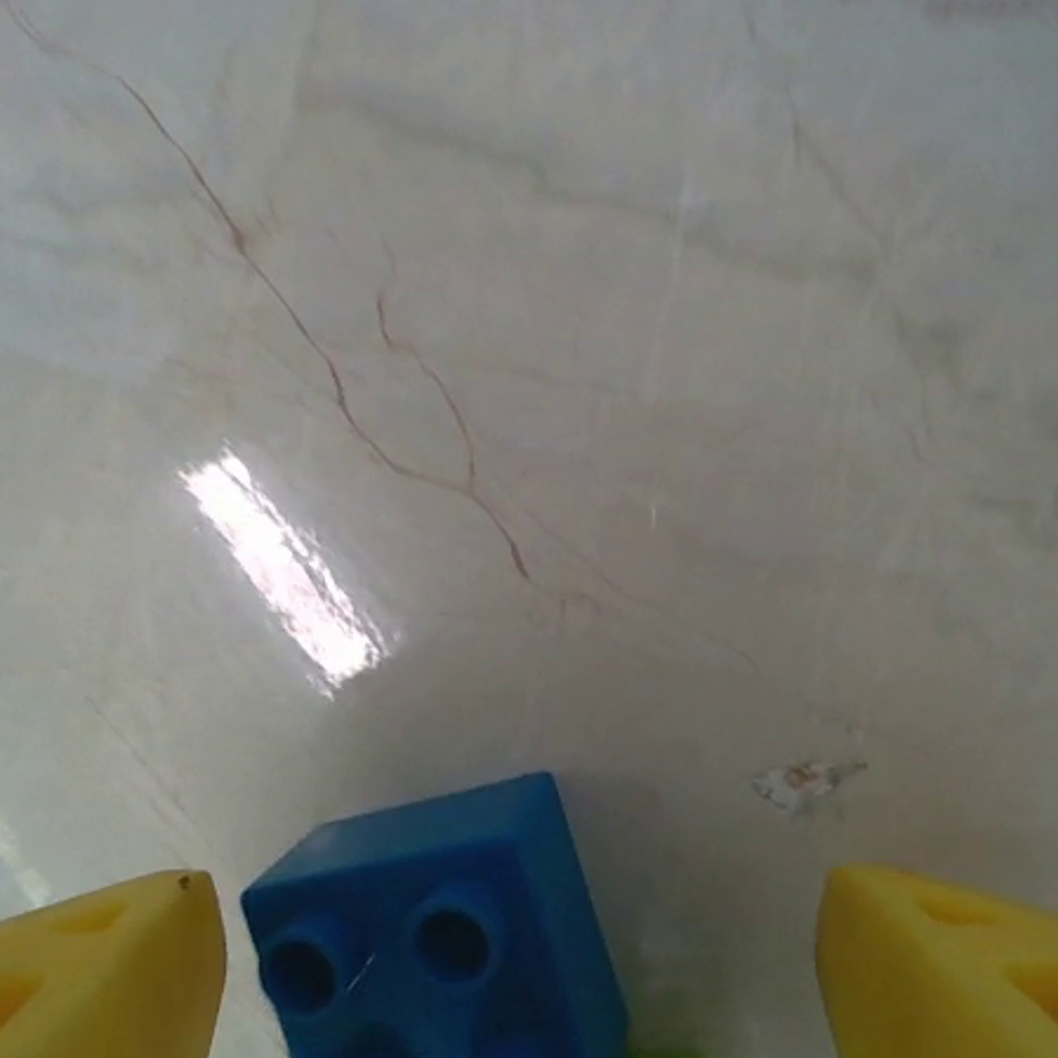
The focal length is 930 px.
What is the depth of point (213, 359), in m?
0.111
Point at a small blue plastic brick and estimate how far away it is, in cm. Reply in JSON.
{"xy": [437, 971], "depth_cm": 8.8}
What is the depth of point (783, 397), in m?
0.097
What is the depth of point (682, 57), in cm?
9.6
